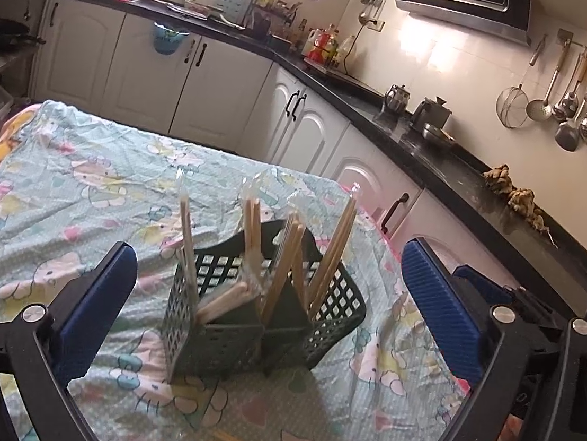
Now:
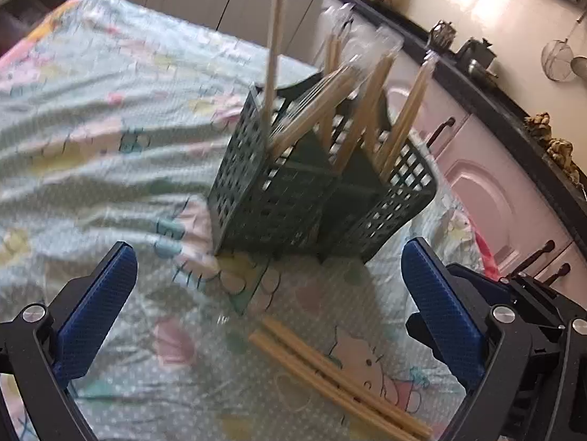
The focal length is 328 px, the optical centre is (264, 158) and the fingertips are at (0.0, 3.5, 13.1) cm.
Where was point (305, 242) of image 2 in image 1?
[251, 361]
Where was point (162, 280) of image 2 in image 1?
[127, 408]
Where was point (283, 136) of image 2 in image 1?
[207, 307]
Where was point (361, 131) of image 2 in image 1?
[287, 273]
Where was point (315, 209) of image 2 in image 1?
[249, 346]
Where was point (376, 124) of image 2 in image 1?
[304, 260]
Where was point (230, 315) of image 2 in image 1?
[186, 431]
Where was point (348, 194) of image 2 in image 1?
[278, 334]
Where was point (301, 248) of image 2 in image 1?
[246, 367]
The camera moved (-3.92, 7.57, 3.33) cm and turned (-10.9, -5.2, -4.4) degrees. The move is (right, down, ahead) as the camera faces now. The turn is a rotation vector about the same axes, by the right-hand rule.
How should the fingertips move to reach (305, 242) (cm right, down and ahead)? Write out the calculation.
Same point in image 1: (251, 361)
Lens distortion: too large to triangulate
Depth ≈ 28.2 cm
Right of the camera ≈ 3.7 cm
Down from the camera ≈ 7.4 cm
Offset = (right, down, depth) - fingertips = (3.7, 7.4, 28.2) - (0.0, 3.5, 13.1) = (3.7, 3.9, 15.1) cm
Between the fingers? no
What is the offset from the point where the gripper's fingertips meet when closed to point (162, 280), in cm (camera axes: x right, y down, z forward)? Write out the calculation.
Same point in image 1: (127, 408)
Lens distortion: too large to triangulate
Depth ≈ 21.4 cm
Right of the camera ≈ -7.2 cm
Down from the camera ≈ 8.7 cm
Offset = (right, down, depth) - fingertips = (-7.2, 8.7, 21.4) - (0.0, 3.5, 13.1) = (-7.2, 5.2, 8.3) cm
Between the fingers? no
